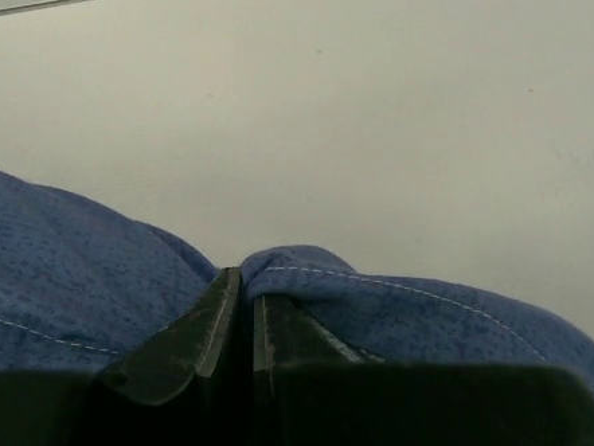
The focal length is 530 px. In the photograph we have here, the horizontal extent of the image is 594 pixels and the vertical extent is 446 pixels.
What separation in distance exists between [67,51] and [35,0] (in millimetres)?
64

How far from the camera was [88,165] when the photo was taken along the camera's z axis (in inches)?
14.68

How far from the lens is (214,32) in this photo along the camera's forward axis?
421 millimetres

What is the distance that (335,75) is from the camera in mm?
420

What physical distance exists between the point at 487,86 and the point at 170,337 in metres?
0.410

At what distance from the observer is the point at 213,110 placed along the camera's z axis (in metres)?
0.397

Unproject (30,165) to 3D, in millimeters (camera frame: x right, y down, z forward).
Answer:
(-196, -43, 369)

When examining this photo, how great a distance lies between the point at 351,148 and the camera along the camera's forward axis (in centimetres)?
40.0

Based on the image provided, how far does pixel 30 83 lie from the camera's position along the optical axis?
390 mm

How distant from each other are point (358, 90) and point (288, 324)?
1.138 ft

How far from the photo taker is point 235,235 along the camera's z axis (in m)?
0.368

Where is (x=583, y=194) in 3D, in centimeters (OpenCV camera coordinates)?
(22.6, -2.3, 41.0)

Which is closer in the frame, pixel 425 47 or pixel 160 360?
pixel 160 360

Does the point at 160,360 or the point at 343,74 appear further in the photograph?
the point at 343,74

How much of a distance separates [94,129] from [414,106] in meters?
0.252

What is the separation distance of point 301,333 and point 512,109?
39.5 cm

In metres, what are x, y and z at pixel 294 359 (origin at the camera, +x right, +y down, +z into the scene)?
(0.000, 0.021, 0.082)

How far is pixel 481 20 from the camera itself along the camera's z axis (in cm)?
45.6

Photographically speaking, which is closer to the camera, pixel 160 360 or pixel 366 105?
pixel 160 360

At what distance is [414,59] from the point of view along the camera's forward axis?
1.423ft

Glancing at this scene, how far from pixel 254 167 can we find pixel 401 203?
113mm
